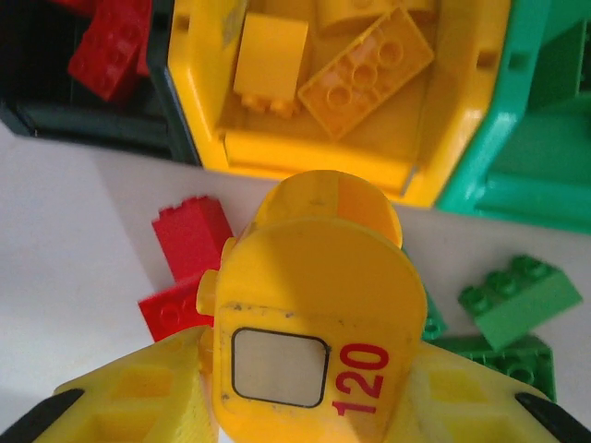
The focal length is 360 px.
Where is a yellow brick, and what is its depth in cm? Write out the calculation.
Location: (273, 59)
Endpoints: (265, 110), (281, 18)
Apparent span = sqrt((281 - 265)^2 + (110 - 18)^2) = 93 px
Actual span ≈ 4.5 cm
Depth = focal length * actual span / apparent span = 360 * 4.5 / 93 = 17.4 cm
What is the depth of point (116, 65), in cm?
20.6
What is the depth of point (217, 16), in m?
0.154
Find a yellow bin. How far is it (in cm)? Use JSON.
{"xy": [407, 147], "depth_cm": 20.0}
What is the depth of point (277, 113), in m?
0.203
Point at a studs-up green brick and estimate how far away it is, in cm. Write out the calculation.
Location: (520, 297)
Endpoints: (477, 324), (561, 271)
Apparent span = sqrt((561 - 477)^2 + (324 - 271)^2) = 99 px
Actual span ≈ 4.7 cm
Depth = focal length * actual span / apparent span = 360 * 4.7 / 99 = 17.1 cm
